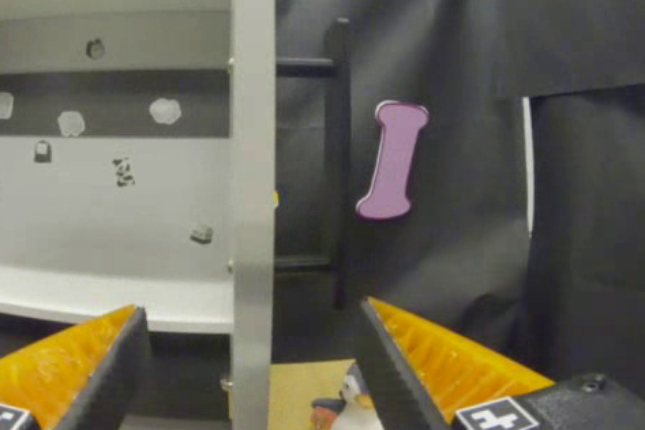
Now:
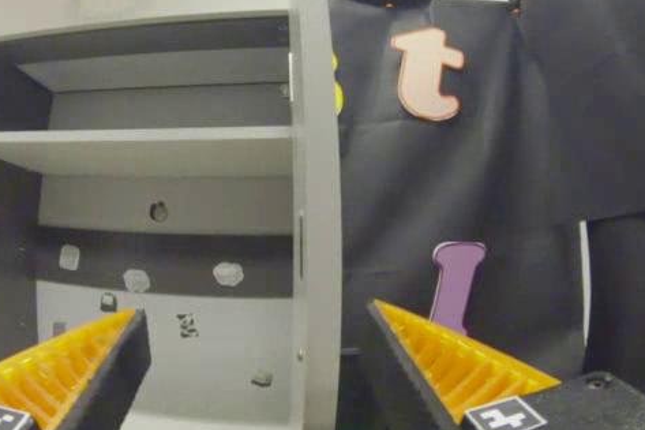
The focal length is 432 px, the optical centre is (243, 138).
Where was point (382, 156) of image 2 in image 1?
[325, 11]
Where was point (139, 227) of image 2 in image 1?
[75, 66]
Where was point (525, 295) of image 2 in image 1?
[469, 165]
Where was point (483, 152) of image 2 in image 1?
[428, 19]
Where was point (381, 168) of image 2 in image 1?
[323, 23]
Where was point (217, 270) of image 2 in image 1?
[154, 108]
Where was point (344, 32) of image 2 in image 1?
out of view
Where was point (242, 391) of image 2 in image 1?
[180, 246]
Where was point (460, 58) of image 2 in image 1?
out of view
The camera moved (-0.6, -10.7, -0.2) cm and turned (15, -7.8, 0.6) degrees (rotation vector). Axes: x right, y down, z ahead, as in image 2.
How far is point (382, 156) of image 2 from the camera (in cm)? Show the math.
In image 1: (325, 11)
Lens distortion: too large to triangulate
Depth by eye ≈ 89.8 cm
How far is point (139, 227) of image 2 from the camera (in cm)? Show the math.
In image 1: (75, 66)
Lens distortion: too large to triangulate
Depth by eye ≈ 63.6 cm
